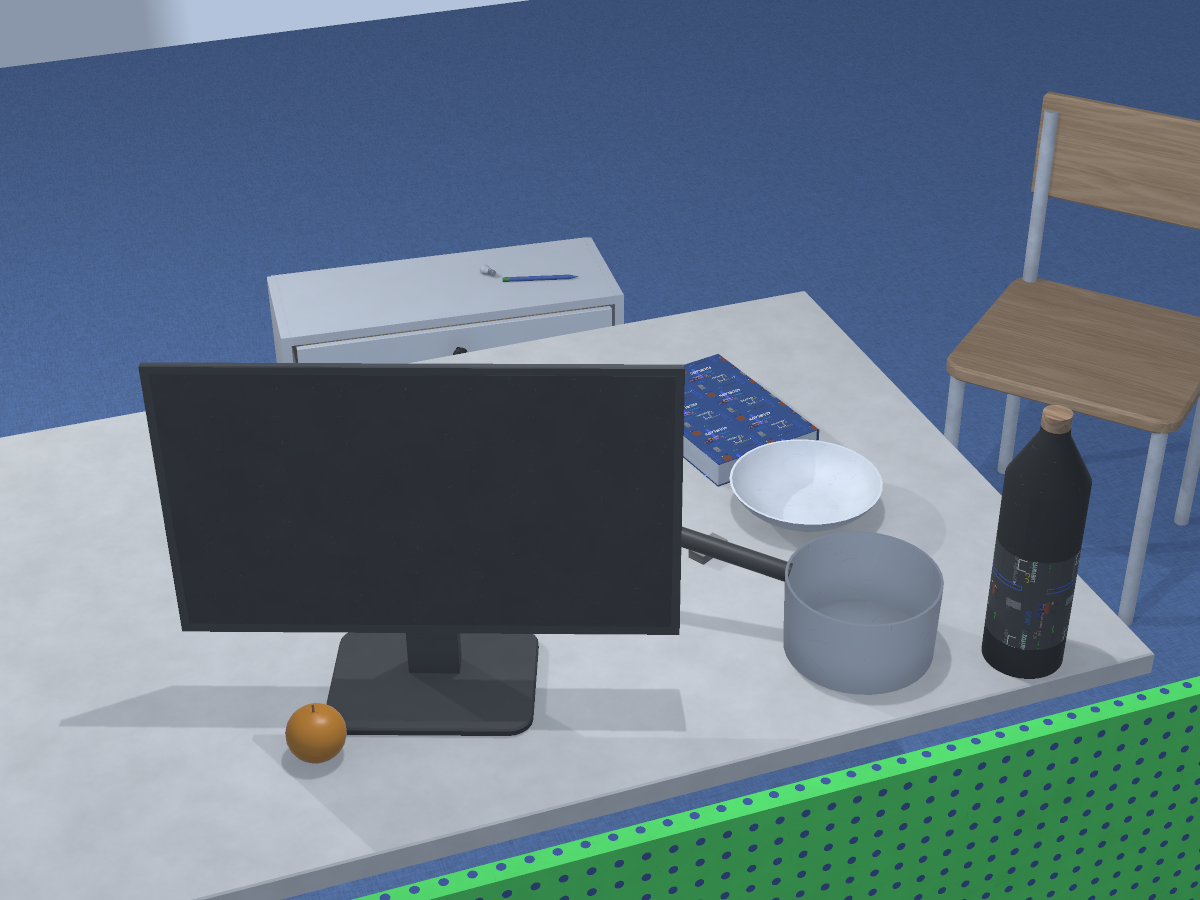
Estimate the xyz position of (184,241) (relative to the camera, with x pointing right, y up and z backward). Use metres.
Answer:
(-1.101, 0.552, -4.900)

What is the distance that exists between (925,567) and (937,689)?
137 millimetres

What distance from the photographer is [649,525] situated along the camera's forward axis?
6.138 ft

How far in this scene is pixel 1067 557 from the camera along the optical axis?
6.278 feet

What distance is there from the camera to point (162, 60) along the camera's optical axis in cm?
600.0

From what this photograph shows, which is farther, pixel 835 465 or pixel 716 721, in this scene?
pixel 835 465

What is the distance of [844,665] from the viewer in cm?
195.7

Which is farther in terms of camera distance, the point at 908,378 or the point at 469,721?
the point at 908,378

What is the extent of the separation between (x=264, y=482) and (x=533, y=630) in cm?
32.4

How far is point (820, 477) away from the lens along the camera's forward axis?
2.309m

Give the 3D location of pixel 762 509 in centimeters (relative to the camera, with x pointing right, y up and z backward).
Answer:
(19.8, -7.3, -225.6)

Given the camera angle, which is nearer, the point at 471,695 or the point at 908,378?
the point at 471,695

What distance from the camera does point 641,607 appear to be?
1.928m

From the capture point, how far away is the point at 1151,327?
11.599 ft

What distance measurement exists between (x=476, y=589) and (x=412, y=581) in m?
0.067

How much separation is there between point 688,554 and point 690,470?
18.6 cm

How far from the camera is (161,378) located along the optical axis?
1.788m

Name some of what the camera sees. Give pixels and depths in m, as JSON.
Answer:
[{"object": "bottle", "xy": [1037, 552], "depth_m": 1.905}, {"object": "pot", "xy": [850, 594], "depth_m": 2.105}]
